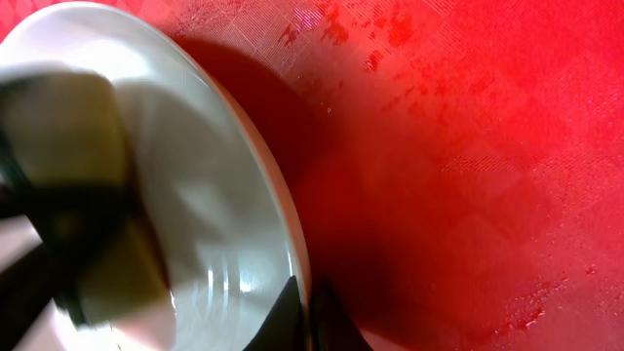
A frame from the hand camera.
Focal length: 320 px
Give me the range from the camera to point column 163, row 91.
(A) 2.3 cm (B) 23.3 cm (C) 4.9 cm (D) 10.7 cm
D
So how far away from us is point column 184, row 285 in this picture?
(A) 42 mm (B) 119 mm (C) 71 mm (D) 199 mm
B
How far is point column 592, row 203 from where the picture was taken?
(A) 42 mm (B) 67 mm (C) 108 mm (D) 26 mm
B
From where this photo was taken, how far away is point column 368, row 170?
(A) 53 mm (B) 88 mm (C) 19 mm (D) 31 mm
B
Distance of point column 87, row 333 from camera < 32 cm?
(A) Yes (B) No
A
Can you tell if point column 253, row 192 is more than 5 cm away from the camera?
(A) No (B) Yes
B
